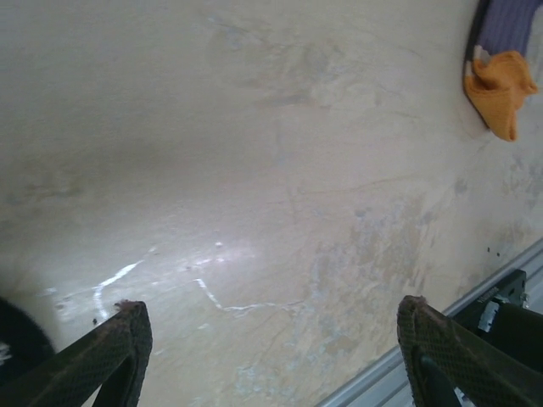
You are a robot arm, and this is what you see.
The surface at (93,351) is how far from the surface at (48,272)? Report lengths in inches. Best guess: 3.0 inches.
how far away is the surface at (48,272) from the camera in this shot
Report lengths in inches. Close to 5.0 inches.
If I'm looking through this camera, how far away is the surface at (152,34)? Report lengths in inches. About 5.4 inches from the camera.
